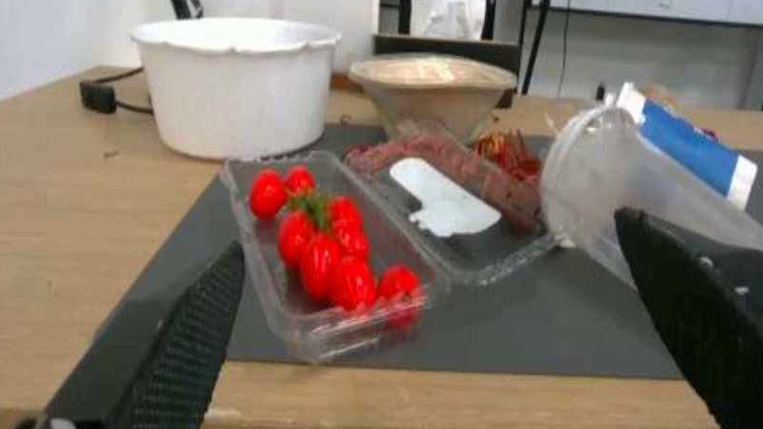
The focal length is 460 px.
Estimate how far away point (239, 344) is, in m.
0.242
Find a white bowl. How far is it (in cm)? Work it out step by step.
Pixel: (237, 85)
Opposite edges: (149, 88), (328, 88)
Apparent span = 328 - 149 = 179 px
Actual span ≈ 17.8 cm
Distance = focal length * actual span / apparent span = 460 * 17.8 / 179 = 45.7 cm
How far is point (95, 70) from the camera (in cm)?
77.2
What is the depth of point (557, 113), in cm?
71.2
